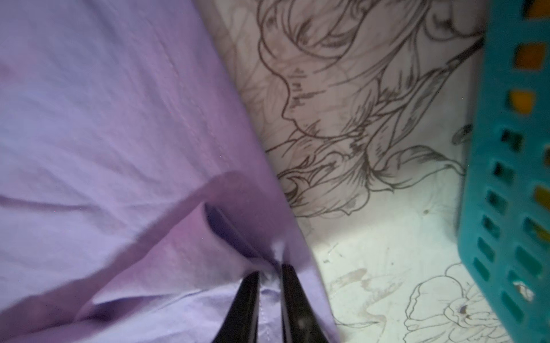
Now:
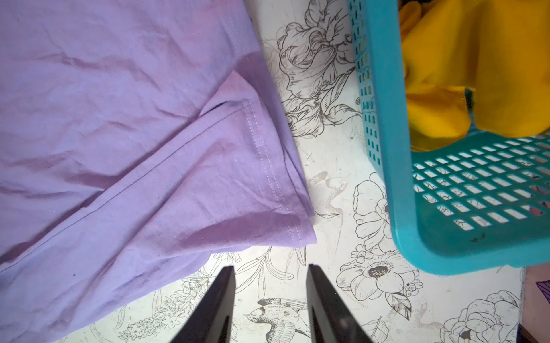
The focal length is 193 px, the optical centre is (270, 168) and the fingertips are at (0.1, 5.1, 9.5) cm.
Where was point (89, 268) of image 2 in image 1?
out of view
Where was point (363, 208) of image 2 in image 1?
[423, 312]
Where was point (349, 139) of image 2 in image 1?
[421, 214]
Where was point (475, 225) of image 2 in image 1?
out of view
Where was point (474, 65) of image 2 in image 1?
out of view
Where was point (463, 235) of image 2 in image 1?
out of view
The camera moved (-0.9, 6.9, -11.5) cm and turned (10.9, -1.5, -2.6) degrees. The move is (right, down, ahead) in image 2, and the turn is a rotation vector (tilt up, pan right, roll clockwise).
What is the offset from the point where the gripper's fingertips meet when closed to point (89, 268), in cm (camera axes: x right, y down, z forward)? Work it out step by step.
Same point in image 1: out of view, so can't triangulate
Depth by eye ≈ 22.9 cm
Right of the camera ≈ -21.5 cm
Down from the camera ≈ 11.1 cm
From the fingertips = (right, down, depth) - fingertips = (-21.5, 11.1, 22.9) - (0.1, 5.1, 9.5) = (-21.6, 6.0, 13.4) cm
Between the fingers? no
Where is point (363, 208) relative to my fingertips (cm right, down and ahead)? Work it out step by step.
Same point in image 1: (423, 312)
Lens distortion: small
Without the rotation = (423, 312) rotated by (-10.9, 1.5, 2.6) degrees = (454, 394)
Disparity in y = 394 - 208 = 186 px
Pixels from centre = 394 - 168 = 226 px
Depth = (focal length × move down - pixels from centre × move ahead) / disparity = (193 × 6.9 - 226 × (-11.5)) / 186 = (1331.7 - (-2599)) / 186 = 3930.7 / 186 = 21.1 cm
Right of the camera ≈ 10.2 cm
Down from the camera ≈ 4.1 cm
From the fingertips = (right, down, depth) - fingertips = (10.2, 4.1, 21.1) - (0.1, 5.1, 9.5) = (10.1, -1.0, 11.6) cm
Between the fingers? no
